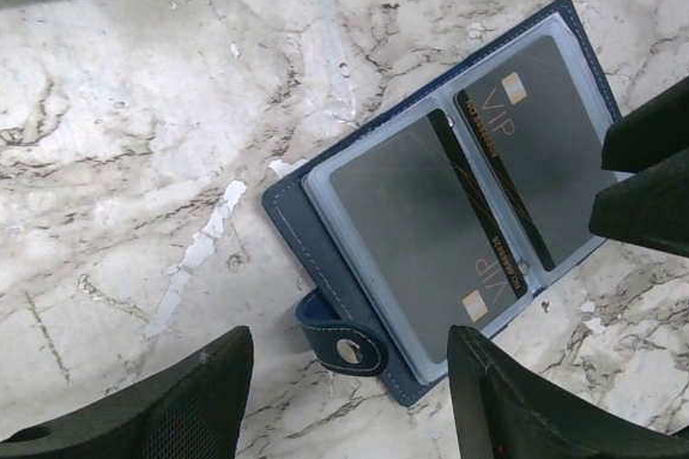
The black credit card @ [520, 104] is how far from the card holder @ [343, 326]? A rough figure will do. Tell me briefly. Answer: Straight line: 0.12 m.
What size is the black credit card @ [520, 104] along its longest edge? A rough figure will do. Tell me briefly. Answer: Probably 0.08 m.
Which is further into the scene, the card holder @ [343, 326] or the black credit card @ [520, 104]? Tell me briefly. Answer: Farther: the black credit card
